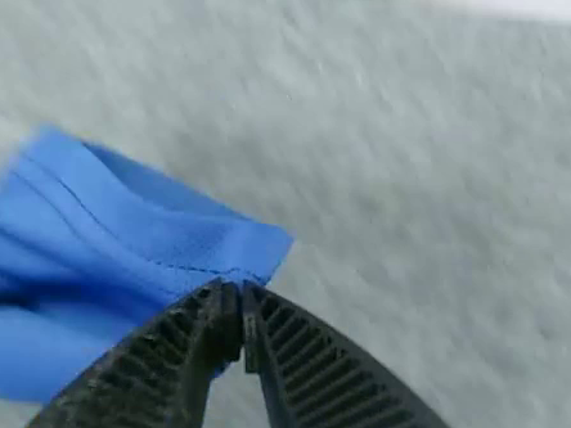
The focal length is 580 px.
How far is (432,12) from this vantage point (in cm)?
32.8

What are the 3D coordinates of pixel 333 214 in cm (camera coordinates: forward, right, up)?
(29.2, 2.4, 0.0)

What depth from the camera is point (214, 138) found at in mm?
290

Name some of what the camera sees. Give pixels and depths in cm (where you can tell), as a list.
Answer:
- grey felt table (493, 165): 31.0 cm
- blue shirt (113, 234)

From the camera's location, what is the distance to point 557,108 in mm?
325

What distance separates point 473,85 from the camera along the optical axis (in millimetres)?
321

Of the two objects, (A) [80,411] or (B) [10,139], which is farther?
(B) [10,139]

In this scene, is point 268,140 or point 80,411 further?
point 268,140

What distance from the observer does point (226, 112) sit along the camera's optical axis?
294mm

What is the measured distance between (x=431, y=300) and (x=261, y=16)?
171mm

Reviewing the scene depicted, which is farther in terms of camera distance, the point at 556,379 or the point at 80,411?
the point at 556,379

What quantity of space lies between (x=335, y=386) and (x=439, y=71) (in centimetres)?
25.6

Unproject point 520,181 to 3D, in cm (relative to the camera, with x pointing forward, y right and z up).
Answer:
(31.0, 12.4, 1.7)

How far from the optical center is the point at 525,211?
30.6 centimetres

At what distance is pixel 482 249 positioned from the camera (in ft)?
0.979

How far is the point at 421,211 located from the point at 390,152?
0.034 m

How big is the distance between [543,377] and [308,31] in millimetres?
211

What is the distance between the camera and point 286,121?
298 mm
